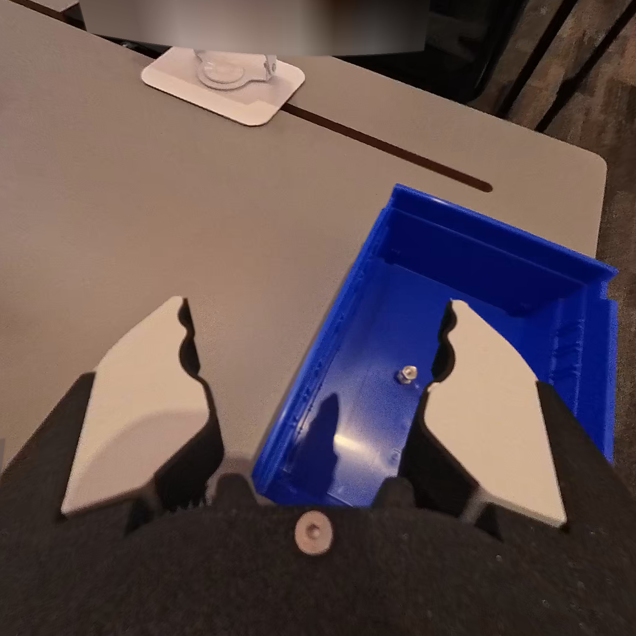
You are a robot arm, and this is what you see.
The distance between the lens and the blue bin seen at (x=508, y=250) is 30.6 centimetres.
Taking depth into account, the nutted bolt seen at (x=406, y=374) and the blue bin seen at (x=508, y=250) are 15.8 centimetres apart.
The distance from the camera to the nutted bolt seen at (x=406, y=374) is 30.7 centimetres.
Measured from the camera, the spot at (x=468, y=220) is 29.9 centimetres away.
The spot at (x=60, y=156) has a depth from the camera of 41.6 centimetres.
